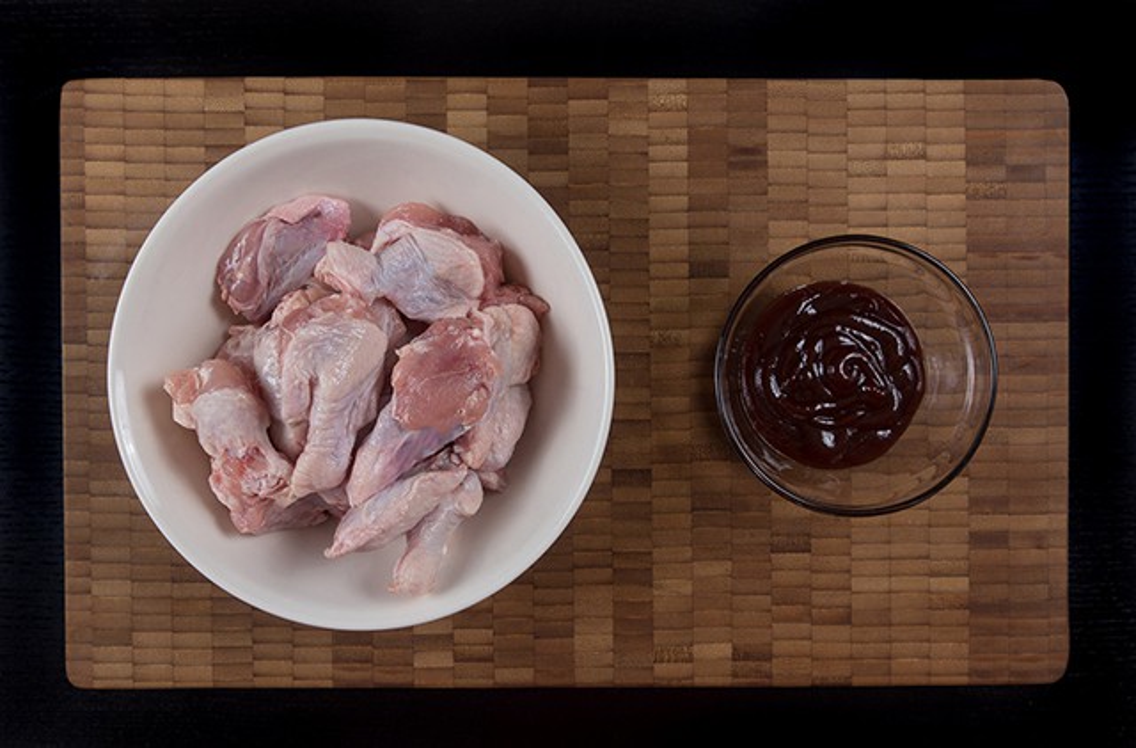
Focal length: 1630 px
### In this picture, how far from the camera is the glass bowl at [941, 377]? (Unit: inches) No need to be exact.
Approx. 30 inches.

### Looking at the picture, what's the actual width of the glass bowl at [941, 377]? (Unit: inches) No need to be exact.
Approx. 5 inches.

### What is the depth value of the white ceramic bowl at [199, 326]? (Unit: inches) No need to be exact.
Approx. 29 inches.

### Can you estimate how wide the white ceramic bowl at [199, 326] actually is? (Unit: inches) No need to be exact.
Approx. 9 inches.

